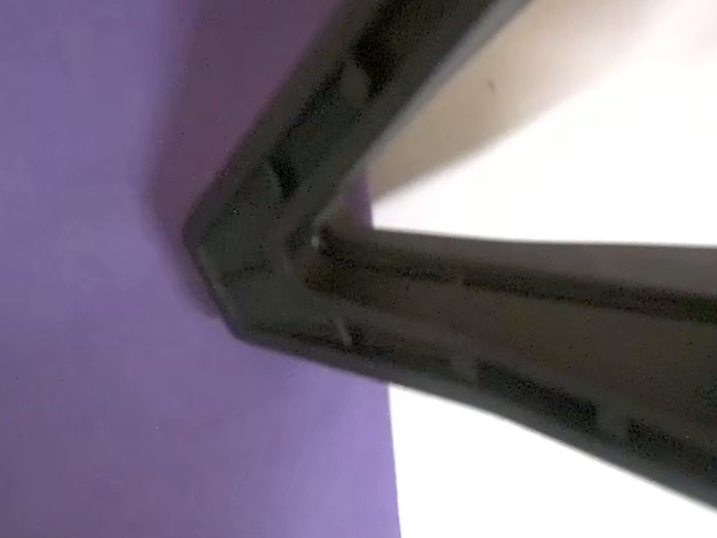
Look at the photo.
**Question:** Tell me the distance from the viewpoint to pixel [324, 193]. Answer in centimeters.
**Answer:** Pixel [324, 193] has a depth from the camera of 7.2cm.

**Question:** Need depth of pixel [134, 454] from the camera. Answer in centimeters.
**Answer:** The distance between the lens and pixel [134, 454] is 8.6cm.

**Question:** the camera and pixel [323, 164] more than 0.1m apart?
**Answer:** No.

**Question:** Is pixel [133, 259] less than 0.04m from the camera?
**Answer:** No.

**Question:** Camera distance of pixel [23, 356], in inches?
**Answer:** From the viewpoint of this photo, pixel [23, 356] is 3.2in away.

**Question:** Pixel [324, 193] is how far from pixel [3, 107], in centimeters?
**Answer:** Pixel [3, 107] and pixel [324, 193] are 3.8cm apart.

